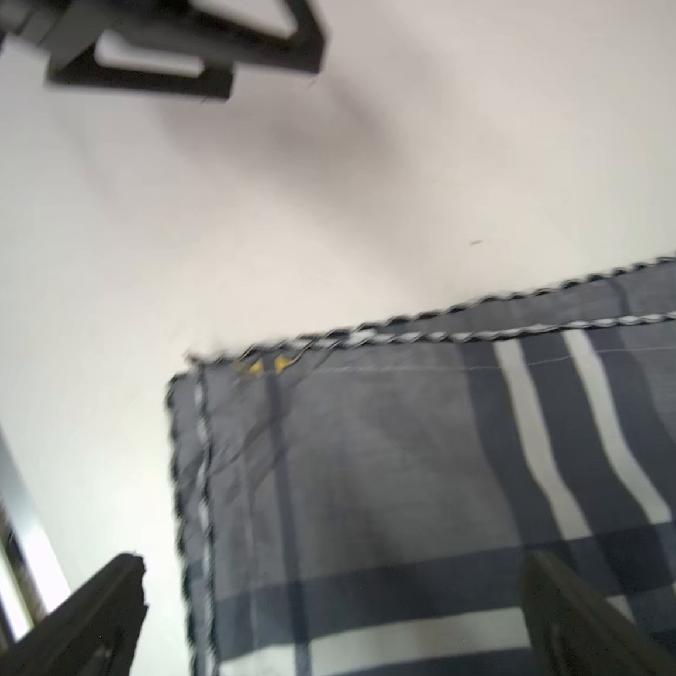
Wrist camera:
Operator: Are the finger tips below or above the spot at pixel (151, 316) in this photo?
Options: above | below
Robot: below
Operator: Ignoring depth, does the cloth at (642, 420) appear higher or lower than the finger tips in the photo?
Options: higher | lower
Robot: higher
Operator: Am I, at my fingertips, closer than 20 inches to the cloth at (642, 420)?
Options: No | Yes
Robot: Yes
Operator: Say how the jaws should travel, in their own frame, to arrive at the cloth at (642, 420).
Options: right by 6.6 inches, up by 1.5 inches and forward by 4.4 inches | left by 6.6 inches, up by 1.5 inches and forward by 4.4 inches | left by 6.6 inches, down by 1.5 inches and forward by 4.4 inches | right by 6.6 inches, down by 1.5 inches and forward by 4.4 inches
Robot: right by 6.6 inches, down by 1.5 inches and forward by 4.4 inches
